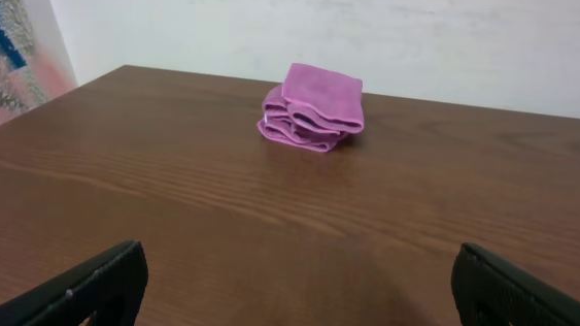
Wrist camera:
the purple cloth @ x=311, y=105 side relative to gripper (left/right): right
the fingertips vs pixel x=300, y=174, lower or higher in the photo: lower
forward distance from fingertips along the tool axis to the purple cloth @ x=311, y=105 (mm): 319
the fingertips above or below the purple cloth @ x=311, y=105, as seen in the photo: below
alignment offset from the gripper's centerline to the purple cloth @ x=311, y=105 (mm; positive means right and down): [17, 71]
